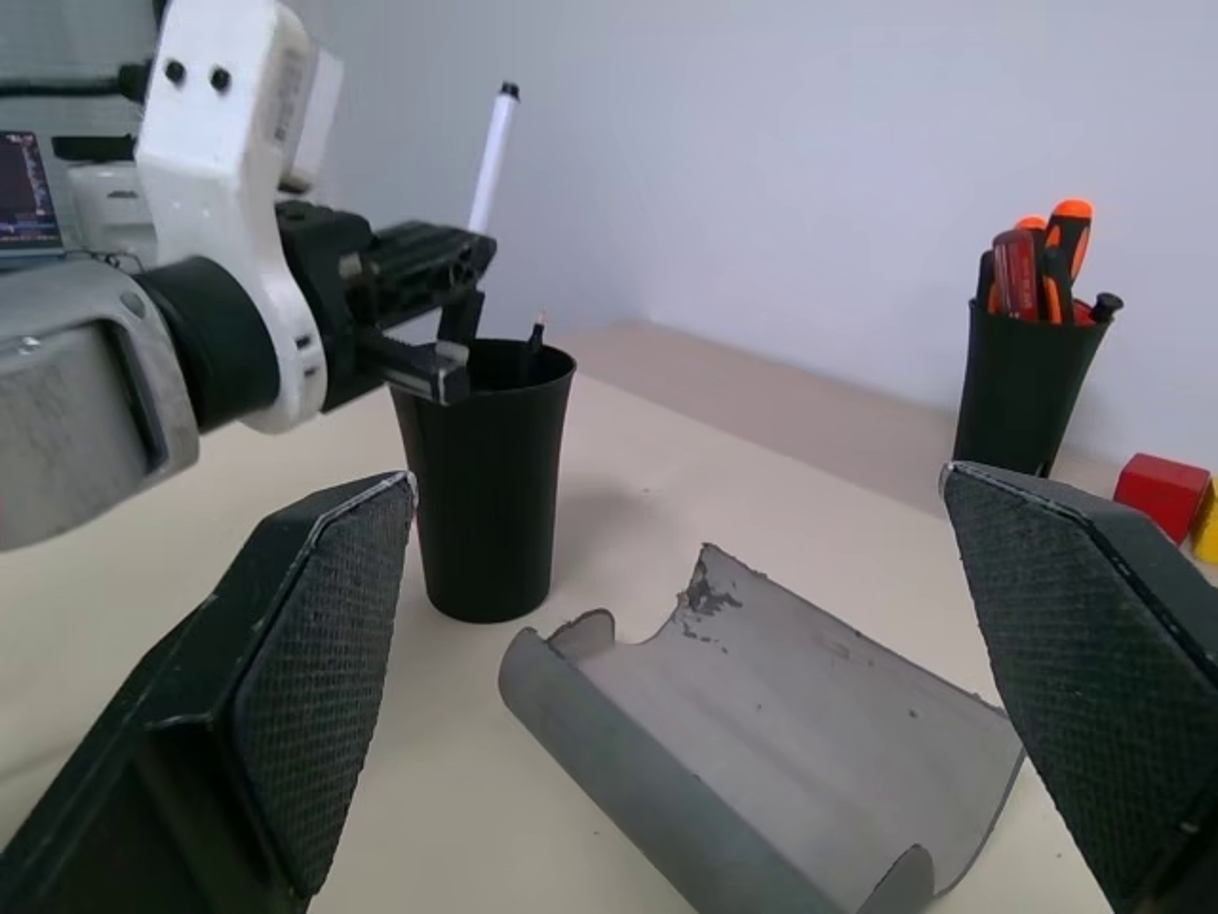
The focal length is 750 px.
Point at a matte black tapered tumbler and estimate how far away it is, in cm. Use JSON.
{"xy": [486, 475], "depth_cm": 30.9}
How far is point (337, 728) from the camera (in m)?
0.07
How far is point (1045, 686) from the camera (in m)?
0.08
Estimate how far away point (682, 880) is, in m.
0.22
